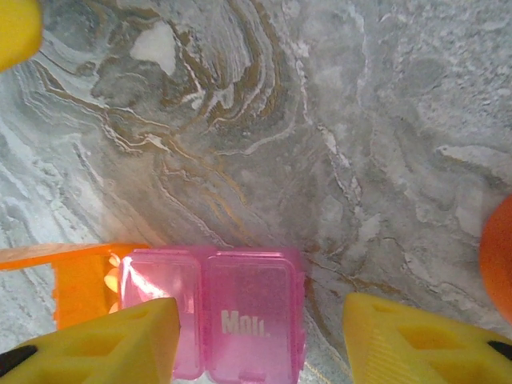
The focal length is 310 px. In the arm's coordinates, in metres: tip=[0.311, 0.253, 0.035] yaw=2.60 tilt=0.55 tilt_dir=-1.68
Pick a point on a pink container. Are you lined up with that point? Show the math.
Pink container: at (238, 296)
Spot straight below the gripper: (260, 310)
Error right in the picture: about -0.005 m
Error up in the picture: about 0.005 m
Picture right, in the arm's axes = (cos(yaw), sin(yaw)) = (cos(2.60), sin(2.60)) = (-0.857, 0.516)
Picture up, in the arm's axes = (-sin(yaw), cos(yaw)) = (-0.516, -0.857)
Move = error right * picture right + error up * picture up = -0.005 * (-0.857, 0.516) + 0.005 * (-0.516, -0.857) = (0.002, -0.007) m
Target = tip + move = (0.311, 0.253) + (0.002, -0.007) = (0.313, 0.246) m
Distance to move = sqrt(0.002^2 + (-0.007)^2) = 0.007 m
Lined up (within 0.02 m)? 0.007 < 0.02, so yes
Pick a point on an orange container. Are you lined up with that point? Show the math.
Orange container: at (86, 295)
Spot straight below the gripper: (260, 310)
Error right in the picture: about -0.066 m
Error up in the picture: about 0.000 m
Picture right, in the arm's axes = (cos(yaw), sin(yaw)) = (cos(2.60), sin(2.60)) = (-0.857, 0.516)
Picture up, in the arm's axes = (-sin(yaw), cos(yaw)) = (-0.516, -0.857)
Move = error right * picture right + error up * picture up = -0.066 * (-0.857, 0.516) + 0.000 * (-0.516, -0.857) = (0.057, -0.034) m
Target = tip + move = (0.311, 0.253) + (0.057, -0.034) = (0.368, 0.219) m
Distance to move = sqrt(0.057^2 + (-0.034)^2) = 0.066 m
Lined up (within 0.02 m)? 0.066 >= 0.02, so no
